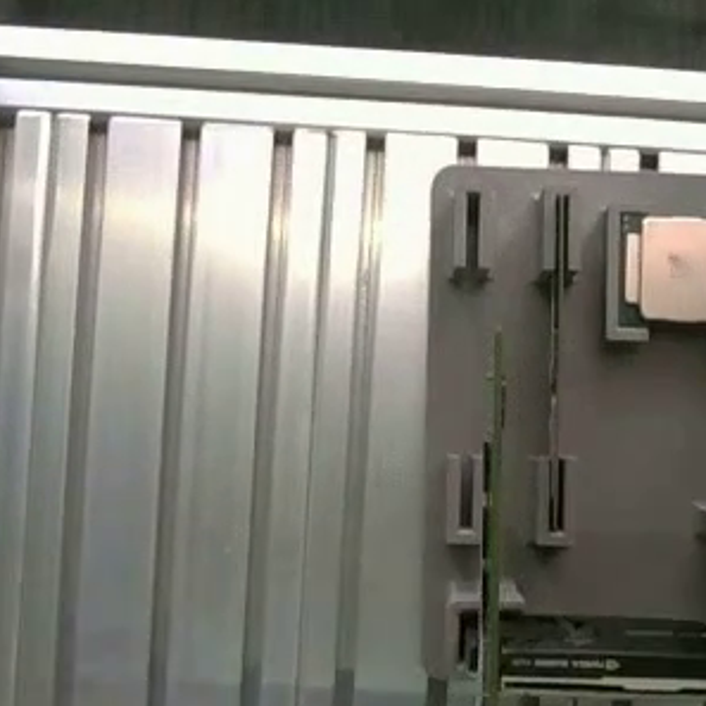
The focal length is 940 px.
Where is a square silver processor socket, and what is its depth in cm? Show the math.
Pixel: (685, 276)
Opposite edges: (684, 217), (684, 322)
Apparent span = 322 - 217 = 105 px
Actual span: about 4.4 cm
Depth = focal length * actual span / apparent span = 940 * 4.4 / 105 = 39.4 cm
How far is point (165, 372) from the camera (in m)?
0.40
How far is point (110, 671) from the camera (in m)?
0.40
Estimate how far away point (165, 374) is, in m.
0.40
